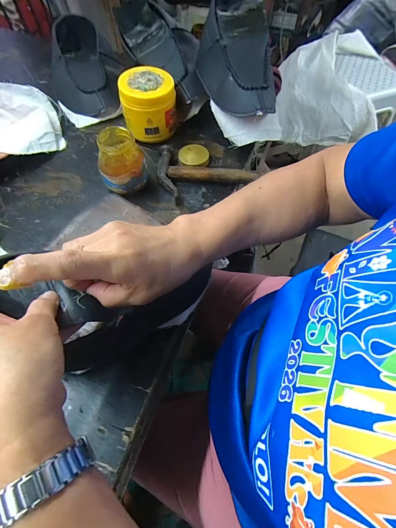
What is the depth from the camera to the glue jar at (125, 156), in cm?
42.3
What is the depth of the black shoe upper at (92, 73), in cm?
61.2
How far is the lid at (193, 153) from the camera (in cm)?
49.7
